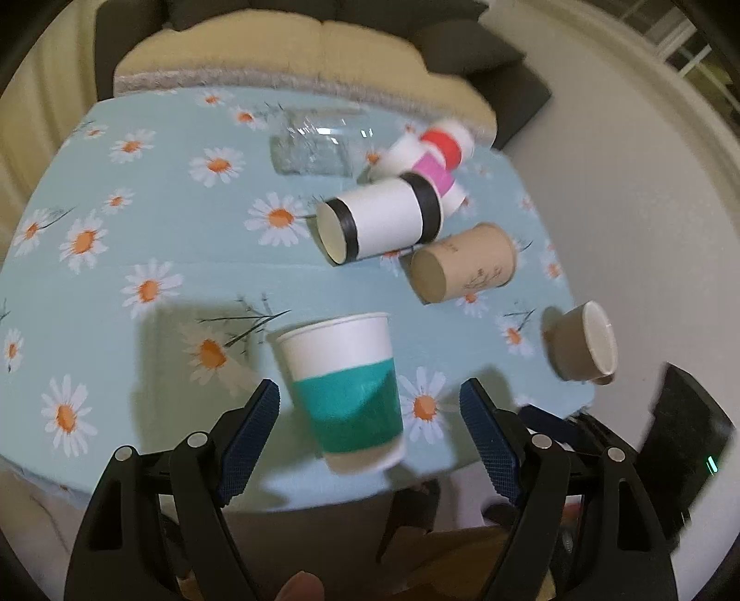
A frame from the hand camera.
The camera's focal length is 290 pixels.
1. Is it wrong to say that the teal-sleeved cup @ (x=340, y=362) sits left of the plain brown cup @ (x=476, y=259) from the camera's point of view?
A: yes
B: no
B
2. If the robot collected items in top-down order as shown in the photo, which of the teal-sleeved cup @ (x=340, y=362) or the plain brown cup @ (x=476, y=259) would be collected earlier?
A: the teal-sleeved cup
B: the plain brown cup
B
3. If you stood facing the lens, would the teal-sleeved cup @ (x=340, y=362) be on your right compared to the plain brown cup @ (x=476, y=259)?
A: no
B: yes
B
